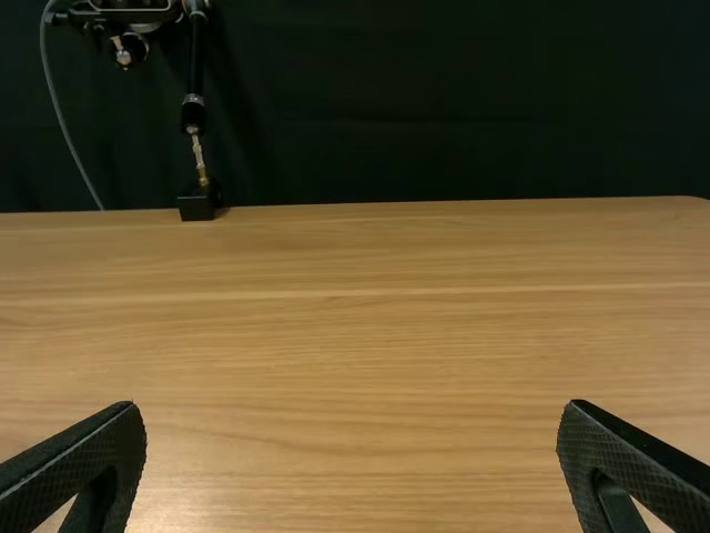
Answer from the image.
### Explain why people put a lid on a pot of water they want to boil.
A lid traps heat and steam, so the water boils sooner.

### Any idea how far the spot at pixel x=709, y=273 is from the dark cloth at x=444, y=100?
40.2 cm

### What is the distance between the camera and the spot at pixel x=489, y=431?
27.6 cm

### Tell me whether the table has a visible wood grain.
Yes, wood grain runs across the tabletop.

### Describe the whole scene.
A light wooden table stretches across the view, with a dark curtain behind it. Two dark gripper fingers reach in from the lower corners, and some black and metallic equipment with a cable is at the upper left. The middle of the table is empty.

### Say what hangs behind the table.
A dark cloth hangs behind the table.

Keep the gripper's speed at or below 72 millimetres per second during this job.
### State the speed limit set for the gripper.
72 millimetres per second

